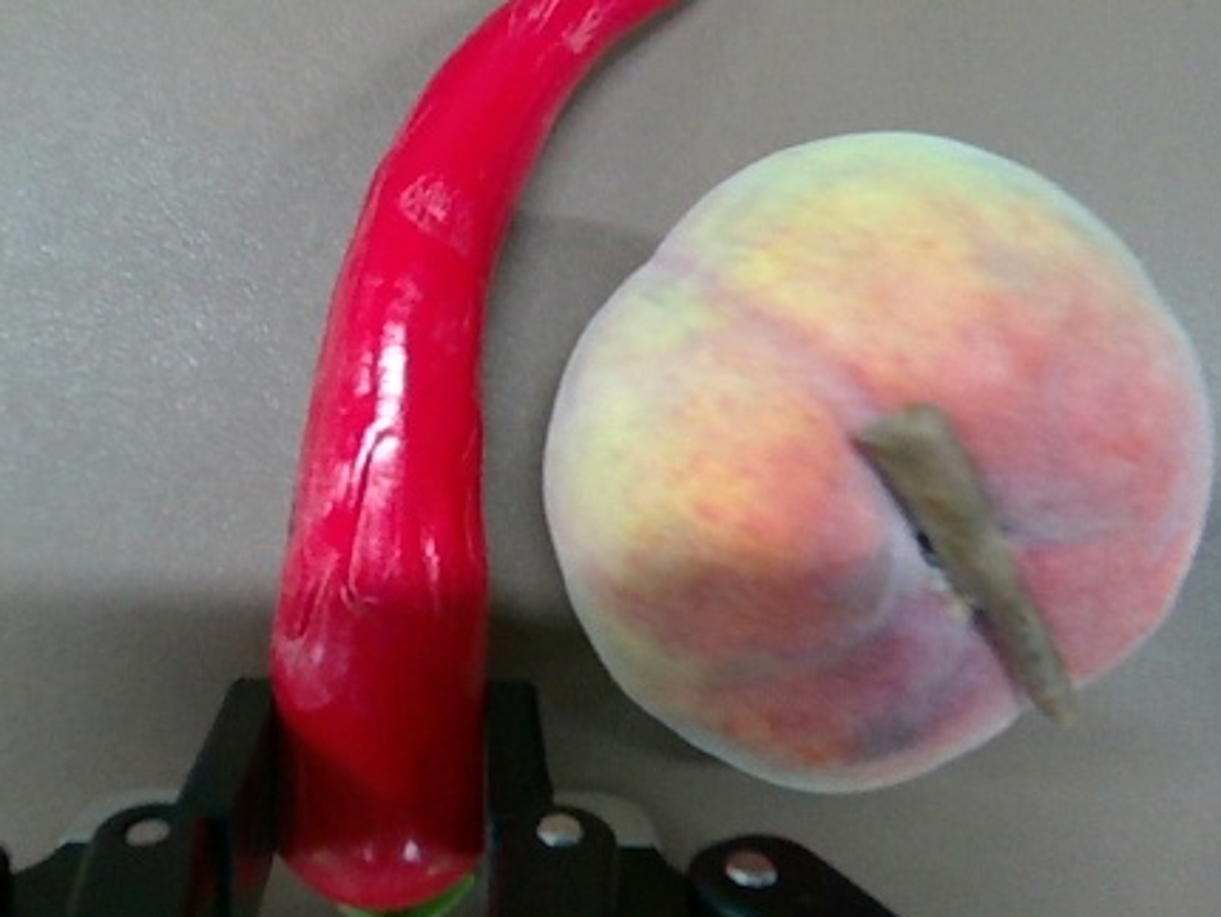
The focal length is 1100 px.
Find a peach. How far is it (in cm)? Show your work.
Position in the image: (867, 288)
Edge pixels: (638, 704), (1108, 234)
Span in pixels = √((1108 - 638)² + (704 - 234)²) = 665 px
Physical span ≈ 10.4 cm
Distance = focal length × physical span / span in pixels = 1100 × 10.4 / 665 = 17.2 cm
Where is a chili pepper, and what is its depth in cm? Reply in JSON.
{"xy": [387, 580], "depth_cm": 14.0}
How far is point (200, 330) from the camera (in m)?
0.17
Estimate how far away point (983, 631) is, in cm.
16.3
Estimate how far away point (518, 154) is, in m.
0.17
